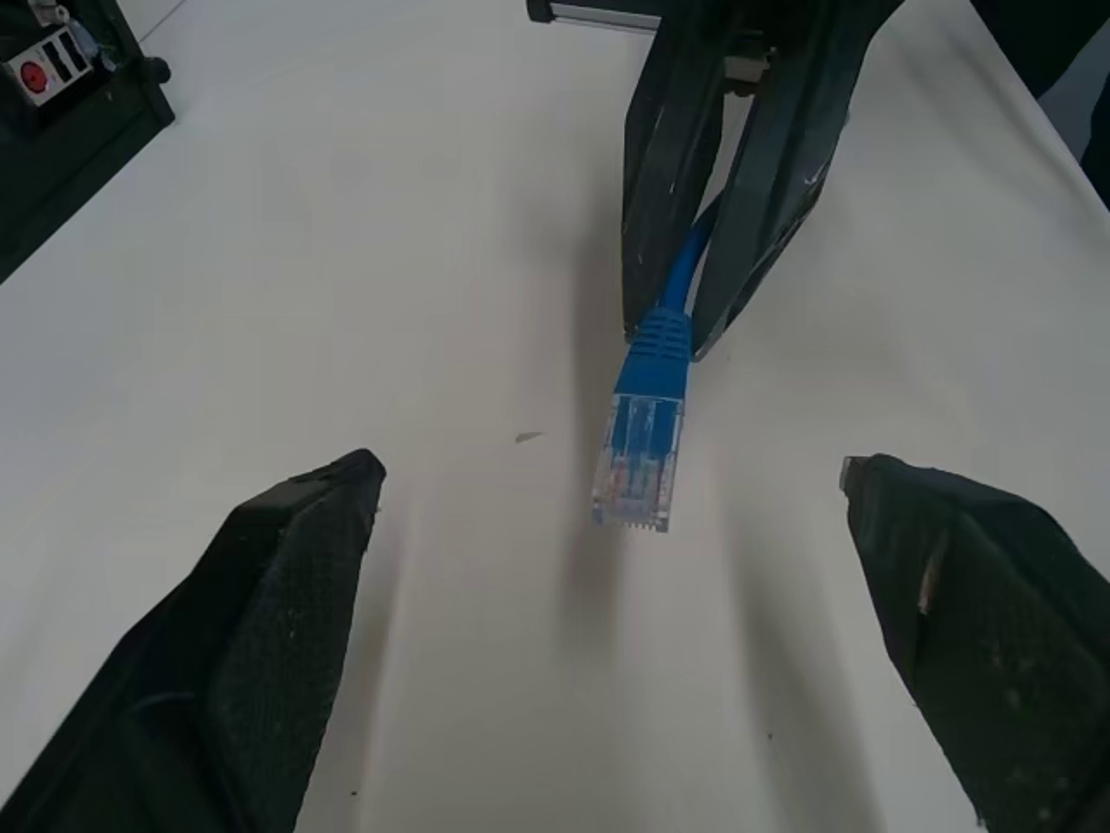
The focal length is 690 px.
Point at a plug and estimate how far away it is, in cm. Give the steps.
Pixel: (635, 459)
Opposite edges: (628, 525), (658, 308)
Size in the image = sqrt((658 - 628)**2 + (525 - 308)**2) = 219 px
True size ~ 3.7 cm
Depth = focal length * true size / size in the image = 690 * 3.7 / 219 = 11.7 cm
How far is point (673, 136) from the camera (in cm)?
12.1
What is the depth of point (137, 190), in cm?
24.5
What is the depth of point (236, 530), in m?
0.07
